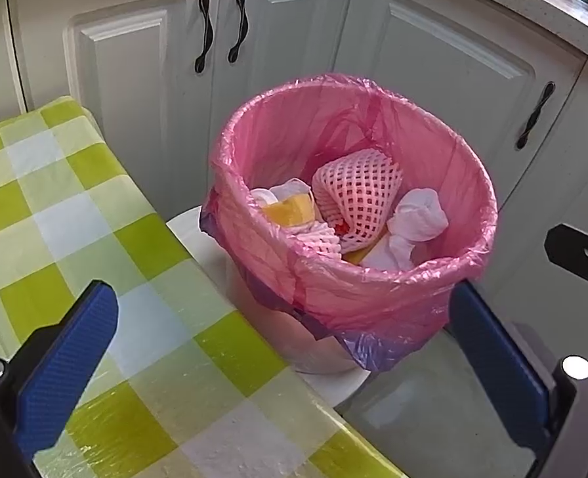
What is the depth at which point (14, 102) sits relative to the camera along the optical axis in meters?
0.38

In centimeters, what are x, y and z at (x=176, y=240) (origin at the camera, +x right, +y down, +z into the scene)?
(-9.6, 0.3, 32.4)

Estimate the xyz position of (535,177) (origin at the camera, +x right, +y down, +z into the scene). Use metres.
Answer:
(0.411, -0.088, 0.595)

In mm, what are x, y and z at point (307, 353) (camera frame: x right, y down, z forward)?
(12, 104, 357)

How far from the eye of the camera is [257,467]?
22.6 centimetres

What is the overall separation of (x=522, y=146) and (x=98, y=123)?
25.87 inches

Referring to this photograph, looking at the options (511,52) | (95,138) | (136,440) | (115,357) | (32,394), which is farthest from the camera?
(511,52)

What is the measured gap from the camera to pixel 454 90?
62.5 cm

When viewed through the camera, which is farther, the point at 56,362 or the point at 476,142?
the point at 476,142

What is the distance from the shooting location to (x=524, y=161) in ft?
1.96

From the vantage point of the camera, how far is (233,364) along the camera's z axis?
0.880 feet

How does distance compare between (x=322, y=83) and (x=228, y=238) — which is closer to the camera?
(x=228, y=238)

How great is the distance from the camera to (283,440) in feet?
0.79

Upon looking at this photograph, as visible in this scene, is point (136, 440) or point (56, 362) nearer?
point (56, 362)

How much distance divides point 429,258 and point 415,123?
13.7cm

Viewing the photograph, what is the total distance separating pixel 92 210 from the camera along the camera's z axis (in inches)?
12.65

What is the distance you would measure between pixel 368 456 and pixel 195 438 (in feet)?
0.37

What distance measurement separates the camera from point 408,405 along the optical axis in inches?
33.91

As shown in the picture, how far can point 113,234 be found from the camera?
1.025 feet

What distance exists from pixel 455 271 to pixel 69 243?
292 mm

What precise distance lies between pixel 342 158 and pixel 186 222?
0.735 feet

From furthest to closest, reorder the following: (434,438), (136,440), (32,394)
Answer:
(434,438) > (136,440) > (32,394)

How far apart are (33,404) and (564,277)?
0.80m
